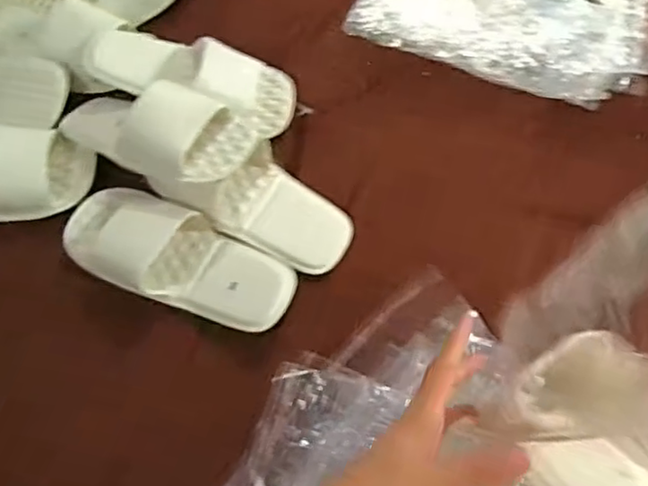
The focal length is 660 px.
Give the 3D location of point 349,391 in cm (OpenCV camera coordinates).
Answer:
(2.3, 13.5, 60.1)

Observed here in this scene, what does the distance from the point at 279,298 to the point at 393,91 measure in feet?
0.938

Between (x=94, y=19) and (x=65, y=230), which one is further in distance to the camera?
(x=94, y=19)

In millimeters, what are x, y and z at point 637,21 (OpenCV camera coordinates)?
(333, -236, 750)

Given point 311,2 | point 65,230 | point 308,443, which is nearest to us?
point 308,443

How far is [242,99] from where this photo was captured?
0.703 meters

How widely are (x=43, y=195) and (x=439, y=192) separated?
1.383 feet

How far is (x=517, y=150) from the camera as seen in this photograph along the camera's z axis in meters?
0.739

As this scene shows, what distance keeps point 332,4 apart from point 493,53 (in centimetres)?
19.9

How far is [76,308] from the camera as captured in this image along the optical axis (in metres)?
0.671

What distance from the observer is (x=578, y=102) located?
0.734 meters

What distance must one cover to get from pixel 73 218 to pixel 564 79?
0.537m

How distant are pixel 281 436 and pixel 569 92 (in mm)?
472

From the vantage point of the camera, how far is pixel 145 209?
63.8 centimetres

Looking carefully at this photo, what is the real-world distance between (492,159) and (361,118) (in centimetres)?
14.7

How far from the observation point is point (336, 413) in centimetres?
59.3

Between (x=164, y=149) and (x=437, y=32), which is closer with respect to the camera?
(x=164, y=149)

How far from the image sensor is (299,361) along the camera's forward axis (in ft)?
2.056

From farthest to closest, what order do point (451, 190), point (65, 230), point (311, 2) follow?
point (311, 2), point (451, 190), point (65, 230)

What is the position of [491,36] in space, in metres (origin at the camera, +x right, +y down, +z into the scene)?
(0.183, -0.228, 0.755)

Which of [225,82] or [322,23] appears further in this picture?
[322,23]

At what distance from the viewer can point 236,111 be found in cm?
69.1

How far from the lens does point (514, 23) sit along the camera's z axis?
0.756 metres
